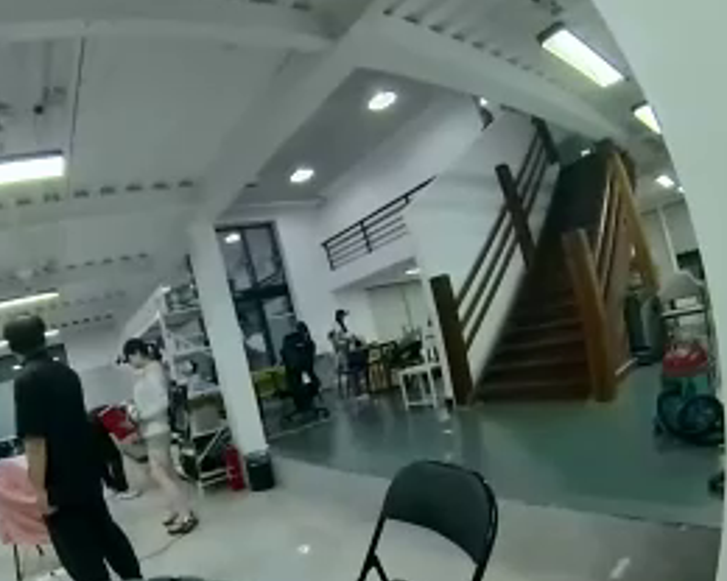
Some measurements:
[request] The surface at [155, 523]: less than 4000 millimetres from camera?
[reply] yes
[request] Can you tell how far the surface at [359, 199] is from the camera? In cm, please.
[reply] 650.3 centimetres
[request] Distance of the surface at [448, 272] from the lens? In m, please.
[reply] 4.832 metres
